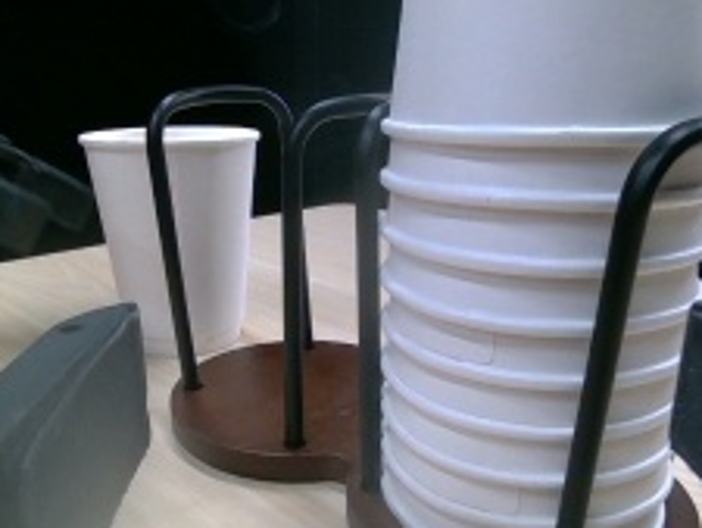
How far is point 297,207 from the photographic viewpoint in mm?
215

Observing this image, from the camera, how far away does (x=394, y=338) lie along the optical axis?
0.18 metres

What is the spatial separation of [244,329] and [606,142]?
27.3cm

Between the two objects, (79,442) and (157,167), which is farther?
(157,167)

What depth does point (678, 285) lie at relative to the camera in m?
0.16

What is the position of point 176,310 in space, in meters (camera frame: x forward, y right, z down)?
(0.268, -0.069, 0.019)

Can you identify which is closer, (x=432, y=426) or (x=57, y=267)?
(x=432, y=426)

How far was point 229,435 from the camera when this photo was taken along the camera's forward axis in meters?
0.24

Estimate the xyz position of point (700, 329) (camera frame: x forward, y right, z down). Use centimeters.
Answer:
(7.8, 4.1, 0.8)

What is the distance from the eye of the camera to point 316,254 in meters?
0.53

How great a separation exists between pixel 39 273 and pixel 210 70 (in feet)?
3.43

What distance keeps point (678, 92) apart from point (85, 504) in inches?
5.36

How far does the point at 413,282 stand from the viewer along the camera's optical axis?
0.566ft

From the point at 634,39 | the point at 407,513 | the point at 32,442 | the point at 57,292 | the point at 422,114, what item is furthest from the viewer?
the point at 57,292

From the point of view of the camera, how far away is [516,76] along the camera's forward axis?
14.3 centimetres

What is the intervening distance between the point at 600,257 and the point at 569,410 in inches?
1.51

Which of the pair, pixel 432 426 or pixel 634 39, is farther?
pixel 432 426

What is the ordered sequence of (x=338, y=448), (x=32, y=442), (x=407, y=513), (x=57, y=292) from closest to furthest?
(x=32, y=442) → (x=407, y=513) → (x=338, y=448) → (x=57, y=292)

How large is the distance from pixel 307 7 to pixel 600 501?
1432 millimetres

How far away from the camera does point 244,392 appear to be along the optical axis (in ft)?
0.91

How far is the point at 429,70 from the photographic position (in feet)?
0.52

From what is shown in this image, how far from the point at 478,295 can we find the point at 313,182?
1.10 m

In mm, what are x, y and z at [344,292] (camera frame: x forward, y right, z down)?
(440, -4, 19)
